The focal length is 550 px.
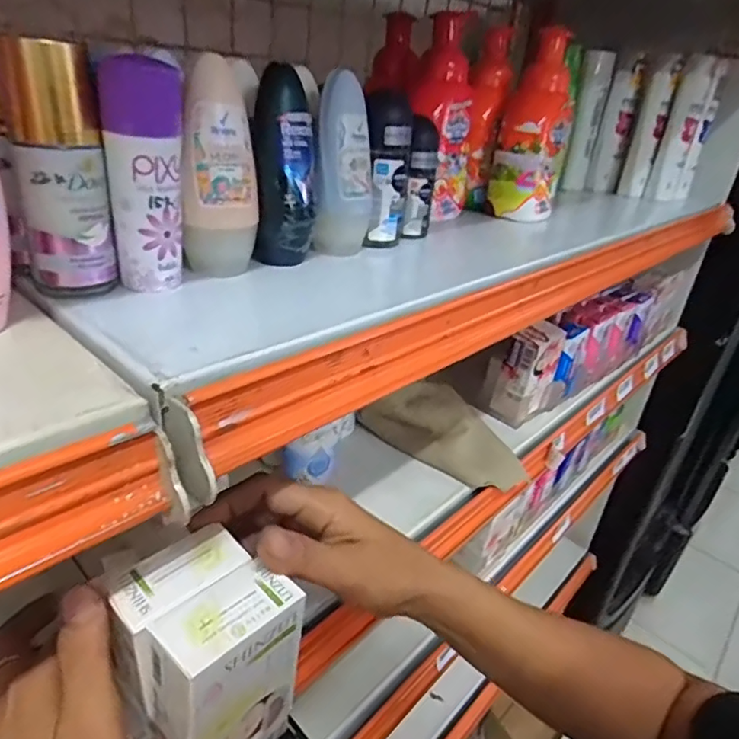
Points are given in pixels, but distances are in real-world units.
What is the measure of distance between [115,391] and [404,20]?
0.44 meters

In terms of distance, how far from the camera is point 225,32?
54.2 centimetres

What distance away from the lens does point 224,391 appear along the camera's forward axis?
0.22 meters

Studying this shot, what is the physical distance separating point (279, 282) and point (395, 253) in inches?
4.38

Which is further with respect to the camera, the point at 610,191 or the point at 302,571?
the point at 610,191

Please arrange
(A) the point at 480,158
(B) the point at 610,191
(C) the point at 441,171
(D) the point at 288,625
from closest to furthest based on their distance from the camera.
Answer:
(D) the point at 288,625, (C) the point at 441,171, (A) the point at 480,158, (B) the point at 610,191

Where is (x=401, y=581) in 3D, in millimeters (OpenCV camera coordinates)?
(17, 111, 286)

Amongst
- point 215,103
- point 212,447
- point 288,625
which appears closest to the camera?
point 212,447

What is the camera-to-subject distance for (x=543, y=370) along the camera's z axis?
1.864 feet

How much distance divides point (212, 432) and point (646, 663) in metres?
0.33

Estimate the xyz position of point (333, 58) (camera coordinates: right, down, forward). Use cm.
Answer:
(-4.2, -36.3, 63.7)

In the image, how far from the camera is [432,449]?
19.95 inches

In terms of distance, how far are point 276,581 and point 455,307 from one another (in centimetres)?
18.6

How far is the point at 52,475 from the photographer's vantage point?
0.574 ft

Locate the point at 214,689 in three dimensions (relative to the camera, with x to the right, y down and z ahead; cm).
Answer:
(-6.5, 13.4, 22.8)

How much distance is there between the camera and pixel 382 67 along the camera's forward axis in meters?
0.50

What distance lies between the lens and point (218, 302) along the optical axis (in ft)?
1.05

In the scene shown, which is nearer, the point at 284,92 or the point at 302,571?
the point at 302,571

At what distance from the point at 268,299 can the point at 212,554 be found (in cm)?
15.6

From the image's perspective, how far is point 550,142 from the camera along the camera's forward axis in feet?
1.65

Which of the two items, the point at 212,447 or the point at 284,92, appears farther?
the point at 284,92

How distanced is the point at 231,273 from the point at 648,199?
66.5 cm

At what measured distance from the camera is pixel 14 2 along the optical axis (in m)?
0.54
